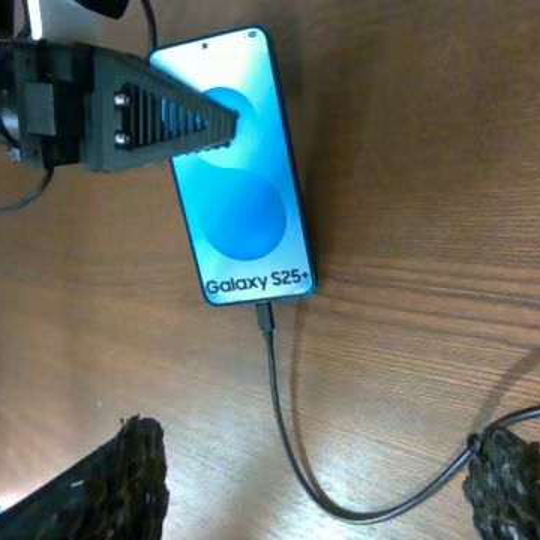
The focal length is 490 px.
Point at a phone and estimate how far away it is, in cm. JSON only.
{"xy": [237, 186], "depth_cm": 29.1}
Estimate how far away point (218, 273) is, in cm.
30.9
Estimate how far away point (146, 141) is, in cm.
27.6
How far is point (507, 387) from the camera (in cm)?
23.1
